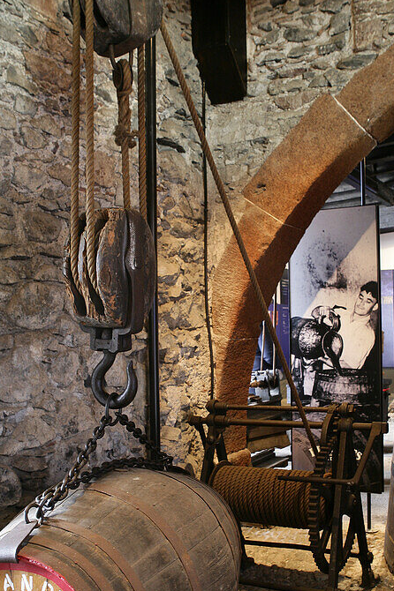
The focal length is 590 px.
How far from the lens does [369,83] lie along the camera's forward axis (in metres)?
3.08

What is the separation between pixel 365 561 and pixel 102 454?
134cm

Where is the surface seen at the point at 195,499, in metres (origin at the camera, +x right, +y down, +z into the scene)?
(0.00, 0.64, 1.80)

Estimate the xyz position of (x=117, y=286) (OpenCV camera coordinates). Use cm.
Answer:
(-23, -3, 173)

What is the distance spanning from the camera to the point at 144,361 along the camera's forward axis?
3.01 metres

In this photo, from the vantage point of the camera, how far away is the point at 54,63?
2577mm

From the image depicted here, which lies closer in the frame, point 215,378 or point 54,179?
point 54,179

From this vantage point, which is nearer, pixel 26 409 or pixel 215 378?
pixel 26 409

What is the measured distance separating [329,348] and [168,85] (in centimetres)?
203

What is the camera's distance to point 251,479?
2.75m

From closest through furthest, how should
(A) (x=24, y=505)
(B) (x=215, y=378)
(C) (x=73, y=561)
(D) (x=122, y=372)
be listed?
(C) (x=73, y=561), (A) (x=24, y=505), (D) (x=122, y=372), (B) (x=215, y=378)

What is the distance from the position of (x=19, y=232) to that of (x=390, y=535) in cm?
225

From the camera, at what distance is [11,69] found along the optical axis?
7.88ft

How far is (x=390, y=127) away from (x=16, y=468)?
8.29ft

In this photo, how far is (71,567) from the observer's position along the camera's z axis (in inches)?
54.3

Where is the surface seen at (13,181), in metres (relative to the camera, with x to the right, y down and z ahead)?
(-0.72, -0.45, 2.37)

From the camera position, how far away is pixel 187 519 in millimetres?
1703

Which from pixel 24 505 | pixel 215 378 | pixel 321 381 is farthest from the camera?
pixel 321 381

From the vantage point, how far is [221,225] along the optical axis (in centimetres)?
344

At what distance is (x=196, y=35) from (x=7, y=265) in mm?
1891

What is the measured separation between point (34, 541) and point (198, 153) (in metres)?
2.47

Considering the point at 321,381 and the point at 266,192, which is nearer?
the point at 266,192

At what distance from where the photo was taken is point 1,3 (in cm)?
240
